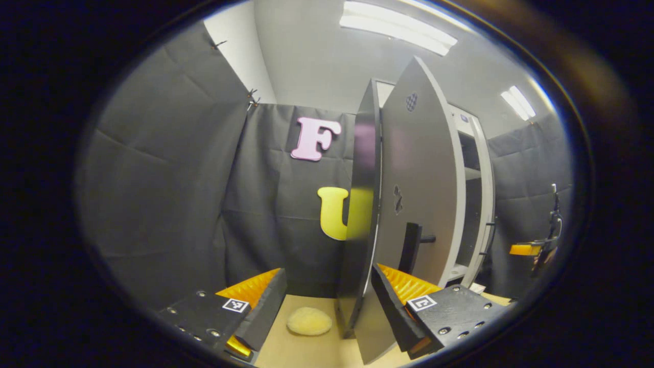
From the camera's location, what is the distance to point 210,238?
0.58 metres

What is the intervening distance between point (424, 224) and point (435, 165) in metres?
0.10

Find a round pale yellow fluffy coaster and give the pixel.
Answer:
(309,321)

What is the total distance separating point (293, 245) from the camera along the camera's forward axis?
0.78 meters

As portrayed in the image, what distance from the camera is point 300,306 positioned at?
63.9cm

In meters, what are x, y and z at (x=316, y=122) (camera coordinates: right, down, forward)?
(-0.061, -0.469, 0.971)

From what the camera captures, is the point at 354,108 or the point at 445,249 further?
the point at 354,108

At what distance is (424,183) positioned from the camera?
217 millimetres

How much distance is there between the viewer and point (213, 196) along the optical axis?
63.8cm

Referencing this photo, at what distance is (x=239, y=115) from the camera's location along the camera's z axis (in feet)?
2.66

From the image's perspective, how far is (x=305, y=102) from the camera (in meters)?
2.25

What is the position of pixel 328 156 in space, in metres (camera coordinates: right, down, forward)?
(0.016, -0.204, 0.935)

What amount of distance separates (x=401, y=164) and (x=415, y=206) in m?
0.11

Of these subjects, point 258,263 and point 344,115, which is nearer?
point 258,263

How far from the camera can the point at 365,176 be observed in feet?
1.57

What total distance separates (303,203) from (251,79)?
1.49m

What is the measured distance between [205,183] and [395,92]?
80.1 centimetres

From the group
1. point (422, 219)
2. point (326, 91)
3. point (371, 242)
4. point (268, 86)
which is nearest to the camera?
point (422, 219)
